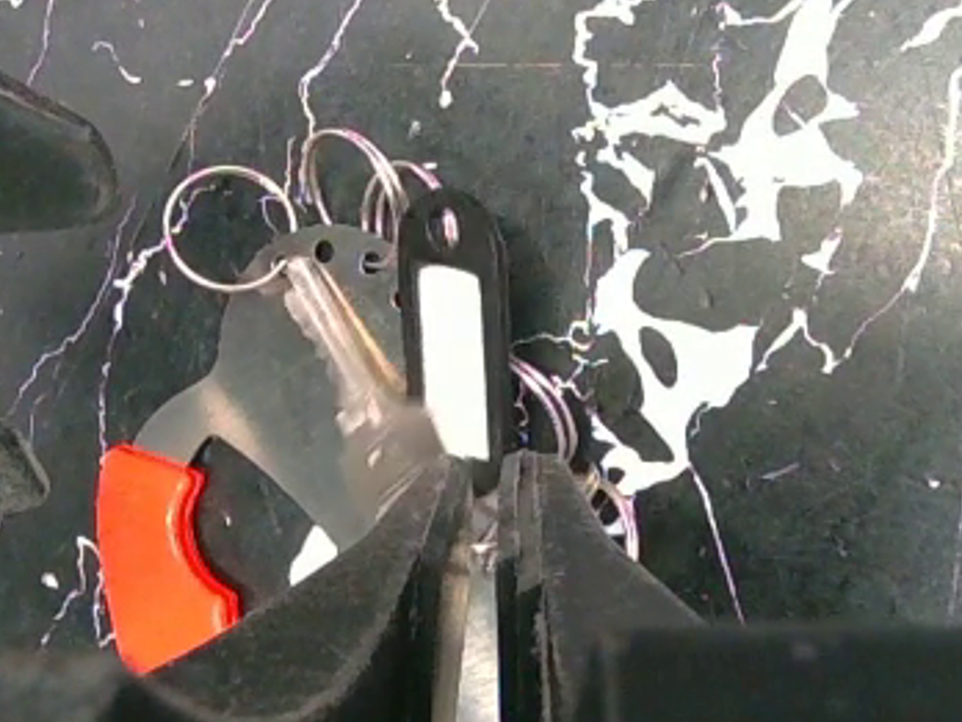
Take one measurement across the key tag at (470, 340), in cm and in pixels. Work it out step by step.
Physical span ≈ 1.6 cm
Edge pixels: (406, 345), (508, 338)
Apparent span = √((508 − 406)² + (345 − 338)²) = 102 px
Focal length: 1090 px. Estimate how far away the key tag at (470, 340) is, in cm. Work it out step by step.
Depth = focal length × physical span ÷ apparent span = 1090 × 1.6 ÷ 102 = 17.1 cm
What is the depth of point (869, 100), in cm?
15.7
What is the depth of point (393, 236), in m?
0.183
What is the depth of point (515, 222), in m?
0.176
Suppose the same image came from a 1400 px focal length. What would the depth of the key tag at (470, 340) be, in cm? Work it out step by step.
Depth = focal length × physical span ÷ apparent span = 1400 × 1.6 ÷ 102 = 22.0 cm
